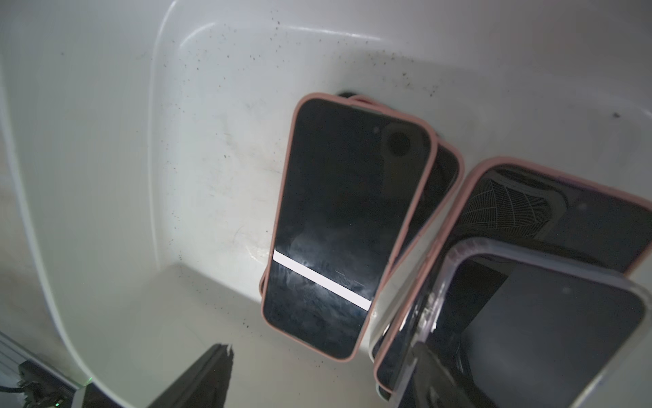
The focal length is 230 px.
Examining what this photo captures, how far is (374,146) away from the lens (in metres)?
0.111

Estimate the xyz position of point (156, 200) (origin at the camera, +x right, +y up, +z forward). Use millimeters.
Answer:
(-132, 11, 182)

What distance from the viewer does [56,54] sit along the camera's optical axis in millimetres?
113

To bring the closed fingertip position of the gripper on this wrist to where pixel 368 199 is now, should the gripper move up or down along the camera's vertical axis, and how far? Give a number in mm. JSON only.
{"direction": "up", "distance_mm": 58}

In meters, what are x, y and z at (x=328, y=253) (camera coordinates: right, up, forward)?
(0.004, -0.021, 0.135)

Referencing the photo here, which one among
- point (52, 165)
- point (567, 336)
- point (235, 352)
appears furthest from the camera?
point (235, 352)

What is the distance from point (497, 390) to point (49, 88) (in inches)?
10.81

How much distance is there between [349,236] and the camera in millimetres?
128

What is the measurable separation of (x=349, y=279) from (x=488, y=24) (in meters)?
0.142

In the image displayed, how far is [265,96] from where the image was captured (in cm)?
15.1

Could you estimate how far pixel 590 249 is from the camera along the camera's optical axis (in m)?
0.103

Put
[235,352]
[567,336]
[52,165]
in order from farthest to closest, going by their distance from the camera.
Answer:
[235,352], [52,165], [567,336]

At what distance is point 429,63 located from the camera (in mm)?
123

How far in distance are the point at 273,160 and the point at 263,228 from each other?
0.172 feet

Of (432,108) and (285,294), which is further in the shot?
(285,294)

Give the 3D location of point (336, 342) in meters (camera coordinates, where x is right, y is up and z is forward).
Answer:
(0.009, -0.078, 0.151)

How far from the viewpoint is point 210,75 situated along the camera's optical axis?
15.4cm

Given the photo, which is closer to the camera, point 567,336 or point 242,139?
point 567,336

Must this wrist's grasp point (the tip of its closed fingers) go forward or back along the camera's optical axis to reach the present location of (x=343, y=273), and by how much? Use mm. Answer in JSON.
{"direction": "forward", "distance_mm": 41}

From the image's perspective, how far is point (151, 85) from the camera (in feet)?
0.508

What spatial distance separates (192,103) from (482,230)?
198 millimetres

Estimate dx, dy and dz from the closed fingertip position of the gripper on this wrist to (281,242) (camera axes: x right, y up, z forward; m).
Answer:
(-0.026, 0.034, 0.047)

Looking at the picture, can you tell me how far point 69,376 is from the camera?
14.09 inches

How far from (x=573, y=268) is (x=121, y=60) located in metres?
0.255

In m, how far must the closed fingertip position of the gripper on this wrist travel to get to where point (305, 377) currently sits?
0.133

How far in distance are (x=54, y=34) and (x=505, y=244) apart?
0.756 feet

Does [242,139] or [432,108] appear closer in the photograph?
[432,108]
